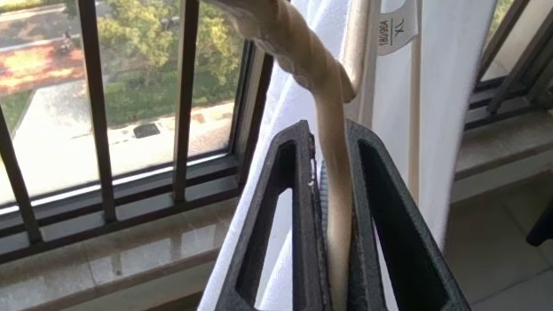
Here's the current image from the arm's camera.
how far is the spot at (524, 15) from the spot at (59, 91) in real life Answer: 83.9 centimetres.
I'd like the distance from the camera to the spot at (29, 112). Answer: 69.3 centimetres.
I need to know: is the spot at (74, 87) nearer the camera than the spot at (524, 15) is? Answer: Yes.
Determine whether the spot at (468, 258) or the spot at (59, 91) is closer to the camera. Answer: The spot at (59, 91).
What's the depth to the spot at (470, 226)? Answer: 134.7 centimetres.
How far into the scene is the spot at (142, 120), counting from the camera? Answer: 80.5 centimetres.
